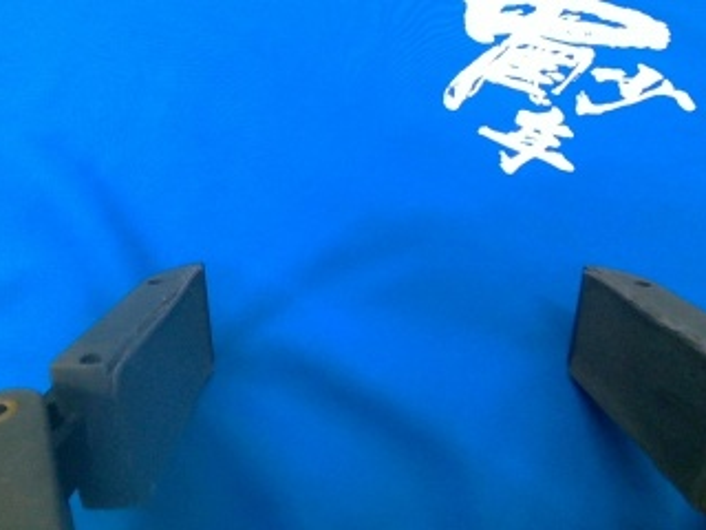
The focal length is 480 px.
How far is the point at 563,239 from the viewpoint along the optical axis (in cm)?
13.0

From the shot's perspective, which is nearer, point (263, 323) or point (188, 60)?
point (263, 323)

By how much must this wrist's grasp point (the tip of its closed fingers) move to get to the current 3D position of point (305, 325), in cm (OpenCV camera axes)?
(-2.0, 0.9, 0.9)

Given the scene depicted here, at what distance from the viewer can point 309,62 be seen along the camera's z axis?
0.16 meters

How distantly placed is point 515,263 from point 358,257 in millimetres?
42

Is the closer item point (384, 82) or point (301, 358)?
point (301, 358)

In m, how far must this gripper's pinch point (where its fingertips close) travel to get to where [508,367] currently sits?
0.04

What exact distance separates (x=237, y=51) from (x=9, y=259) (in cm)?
9.5

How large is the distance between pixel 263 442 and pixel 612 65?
0.16m

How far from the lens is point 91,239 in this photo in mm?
133

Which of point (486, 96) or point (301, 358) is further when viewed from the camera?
point (486, 96)

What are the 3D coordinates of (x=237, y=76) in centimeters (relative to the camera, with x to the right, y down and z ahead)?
(-3.8, -6.2, 15.7)

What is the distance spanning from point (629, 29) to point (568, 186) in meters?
0.07

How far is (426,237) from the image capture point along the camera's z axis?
5.14 inches

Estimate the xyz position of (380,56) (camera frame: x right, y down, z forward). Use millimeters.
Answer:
(9, -69, 159)

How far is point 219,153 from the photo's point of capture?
0.14 m

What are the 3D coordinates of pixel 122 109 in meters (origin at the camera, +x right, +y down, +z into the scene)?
(-0.074, -0.050, 0.152)

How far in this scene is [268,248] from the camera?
0.429ft

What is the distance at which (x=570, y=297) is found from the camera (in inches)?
4.89

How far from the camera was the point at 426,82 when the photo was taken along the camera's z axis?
0.15 meters

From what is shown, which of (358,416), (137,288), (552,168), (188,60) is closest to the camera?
(137,288)

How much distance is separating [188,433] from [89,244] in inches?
2.40

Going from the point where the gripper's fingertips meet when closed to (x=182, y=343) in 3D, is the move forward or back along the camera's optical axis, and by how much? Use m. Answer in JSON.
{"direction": "back", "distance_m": 0.029}

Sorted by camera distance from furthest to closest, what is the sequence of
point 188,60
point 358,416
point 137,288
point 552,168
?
1. point 188,60
2. point 552,168
3. point 358,416
4. point 137,288

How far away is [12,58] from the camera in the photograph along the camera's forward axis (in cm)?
16.2

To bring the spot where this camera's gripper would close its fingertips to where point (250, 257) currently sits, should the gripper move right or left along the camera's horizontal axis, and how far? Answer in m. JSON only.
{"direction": "left", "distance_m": 0.035}

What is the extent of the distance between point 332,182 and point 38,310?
0.09 m
